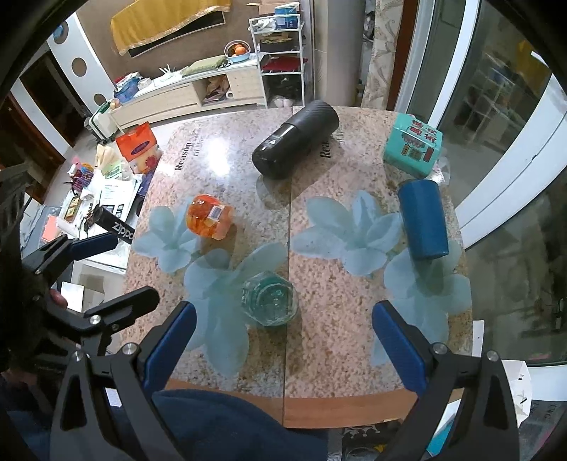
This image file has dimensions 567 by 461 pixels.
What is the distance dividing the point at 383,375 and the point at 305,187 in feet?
1.089

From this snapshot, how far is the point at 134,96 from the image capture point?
135.0 centimetres

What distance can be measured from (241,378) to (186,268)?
0.648 feet

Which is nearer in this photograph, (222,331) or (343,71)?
(222,331)

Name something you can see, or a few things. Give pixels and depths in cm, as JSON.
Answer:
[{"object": "orange packet", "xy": [209, 222], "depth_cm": 30.4}, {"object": "black cylinder", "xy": [296, 142], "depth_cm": 33.6}, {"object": "blue cylinder", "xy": [424, 220], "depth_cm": 27.1}, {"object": "teal box", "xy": [413, 145], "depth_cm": 29.4}, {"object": "cup", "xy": [269, 297], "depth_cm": 31.0}]

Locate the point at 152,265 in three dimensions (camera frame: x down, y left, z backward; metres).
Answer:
(0.045, 0.244, -0.347)

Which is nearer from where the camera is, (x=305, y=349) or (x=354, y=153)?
(x=305, y=349)

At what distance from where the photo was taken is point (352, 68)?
1.135m

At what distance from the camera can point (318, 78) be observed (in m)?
1.289

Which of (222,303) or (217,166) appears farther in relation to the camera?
(217,166)

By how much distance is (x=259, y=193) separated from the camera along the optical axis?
37.7 cm

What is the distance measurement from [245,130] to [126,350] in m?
0.486

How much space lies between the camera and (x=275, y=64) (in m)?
1.256

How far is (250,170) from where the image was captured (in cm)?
39.9

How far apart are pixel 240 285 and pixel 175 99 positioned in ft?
6.515

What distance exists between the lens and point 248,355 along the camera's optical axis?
0.923 feet

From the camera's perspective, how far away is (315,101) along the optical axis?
354 mm

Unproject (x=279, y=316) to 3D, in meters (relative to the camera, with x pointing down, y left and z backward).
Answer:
(0.109, 0.009, -0.298)
